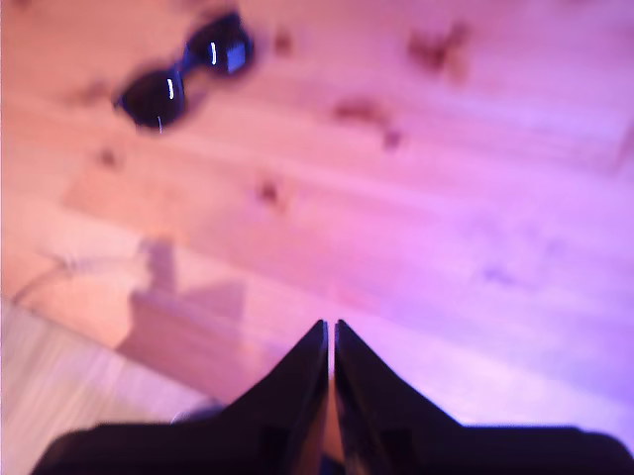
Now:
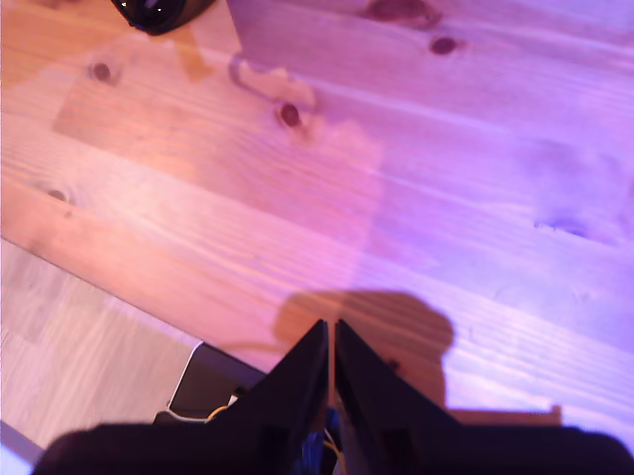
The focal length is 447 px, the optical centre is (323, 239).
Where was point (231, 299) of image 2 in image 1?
[213, 348]
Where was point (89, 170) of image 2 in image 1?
[91, 239]
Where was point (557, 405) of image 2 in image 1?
hidden
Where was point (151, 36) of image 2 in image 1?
[154, 131]
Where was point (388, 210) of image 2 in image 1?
[351, 267]
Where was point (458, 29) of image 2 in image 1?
[402, 128]
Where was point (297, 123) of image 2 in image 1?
[275, 199]
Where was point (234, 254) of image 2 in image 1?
[218, 309]
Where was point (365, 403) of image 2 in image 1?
on the gripper
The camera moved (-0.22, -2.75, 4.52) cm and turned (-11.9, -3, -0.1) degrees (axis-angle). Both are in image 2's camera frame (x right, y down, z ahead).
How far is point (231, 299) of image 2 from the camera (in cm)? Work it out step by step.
Match in image 1: (213, 348)
Lens distortion: small
Without the rotation = (213, 348) rotated by (11.9, 3, 0.1) degrees = (240, 252)
Disparity in y = 252 - 299 = -47 px
Pixels from centre = 252 - 239 = 13 px
Depth = (focal length · move down - pixels from centre · move ahead) / disparity = (447 · (-2.75) - 13 · 4.52) / (-47) = (-1229.25 - 58.76) / (-47) = -1288.01 / (-47) = 27.4 cm
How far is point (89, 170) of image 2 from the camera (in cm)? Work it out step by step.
Match in image 1: (91, 239)
Lens distortion: small
Without the rotation = (91, 239) rotated by (11.9, 3, 0.1) degrees = (115, 146)
Disparity in x = 115 - 89 = 26 px
Pixels from centre = 115 - 323 = -208 px
Depth = (focal length · move right - pixels from centre · move ahead) / disparity = (447 · (-0.22) - (-208) · 4.52) / 26 = (-98.34 - (-940.16)) / 26 = 841.82 / 26 = 32.4 cm
